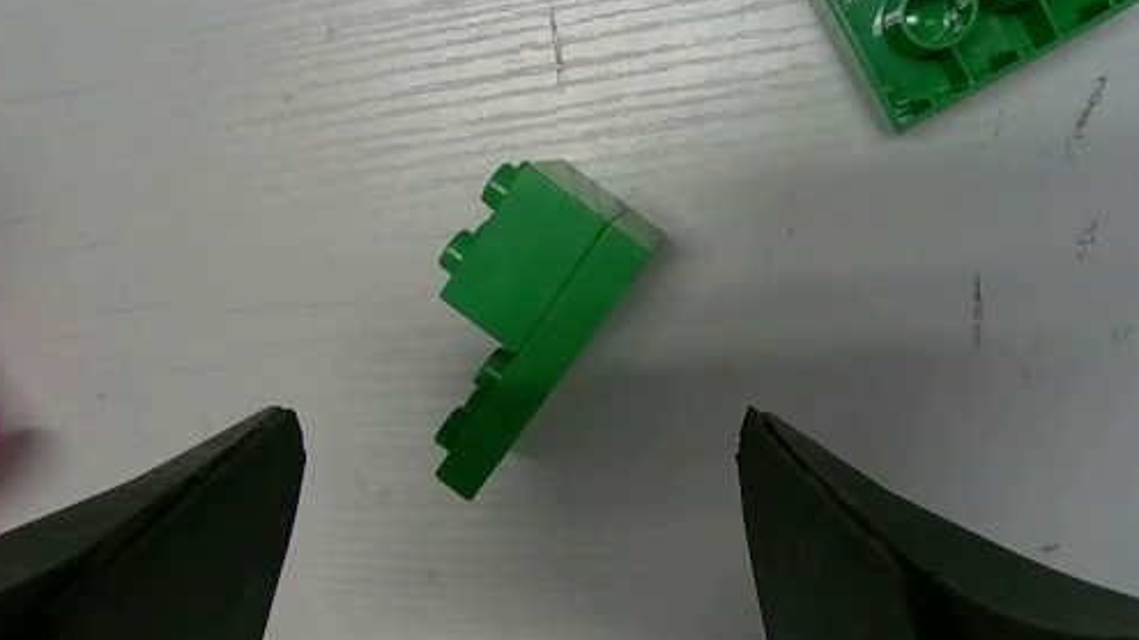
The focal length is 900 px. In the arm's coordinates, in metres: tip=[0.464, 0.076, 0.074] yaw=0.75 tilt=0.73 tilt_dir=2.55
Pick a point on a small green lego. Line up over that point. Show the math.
Small green lego: at (539, 275)
Where the gripper would land: (555, 393)
Error right in the picture ≈ -0.003 m
Error up in the picture ≈ 0.023 m
Picture right, in the arm's axes = (cos(yaw), sin(yaw)) = (cos(0.75), sin(0.75)) = (0.732, 0.682)
Picture up, in the arm's axes = (-sin(yaw), cos(yaw)) = (-0.682, 0.732)
Move = error right * picture right + error up * picture up = -0.003 * (0.732, 0.682) + 0.023 * (-0.682, 0.732) = (-0.018, 0.015) m
Goal = tip + move = (0.464, 0.076) + (-0.018, 0.015) = (0.446, 0.091) m
Distance to move = sqrt((-0.018)^2 + 0.015^2) = 0.023 m
Lined up already (within 0.02 m)? 0.023 >= 0.02, so no
